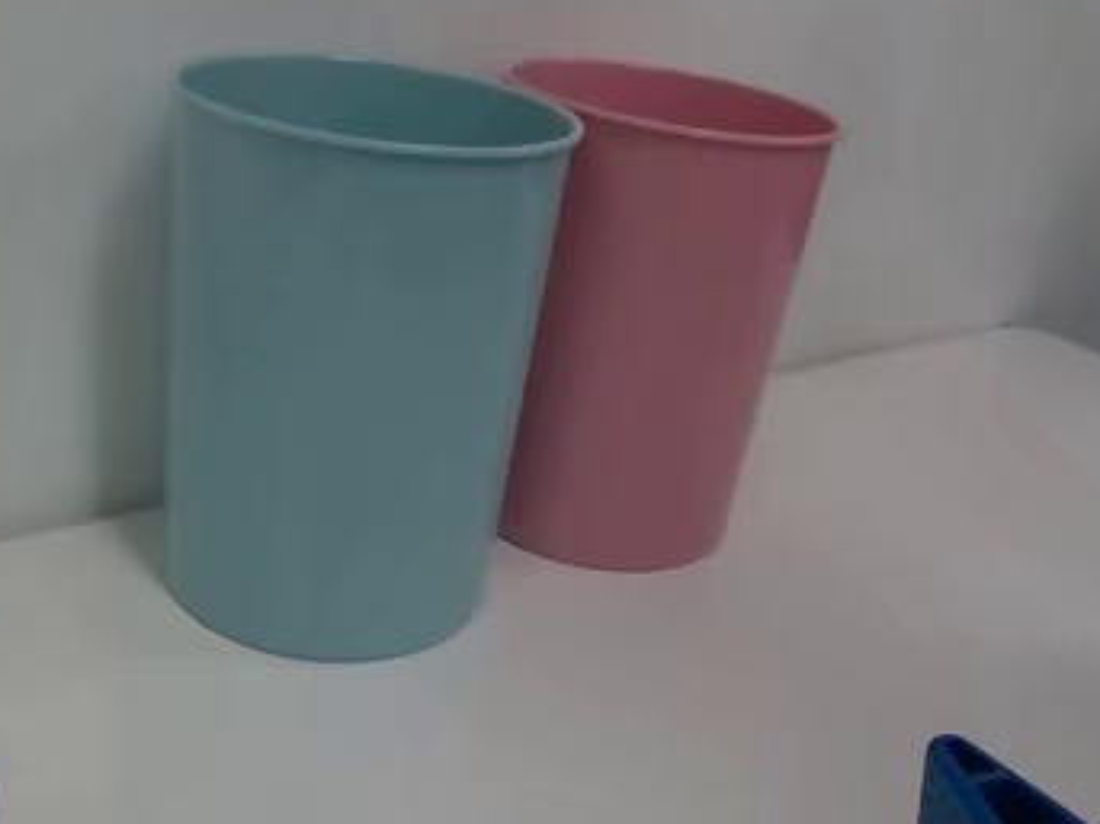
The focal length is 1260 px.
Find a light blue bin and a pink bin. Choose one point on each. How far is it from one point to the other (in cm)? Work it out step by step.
Light blue bin: at (357, 306), depth ≈ 45.5 cm
Pink bin: at (678, 248), depth ≈ 55.3 cm
Difference across the image ≈ 13.7 cm
Depth difference = 55.3 - 45.5 = 9.8 cm
Straight-line distance = √(difference across the image² + depth difference²) = √(13.7² + 9.8²) = 16.8 cm
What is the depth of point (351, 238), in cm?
44.3
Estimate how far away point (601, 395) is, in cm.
58.3
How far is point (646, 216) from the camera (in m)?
0.549
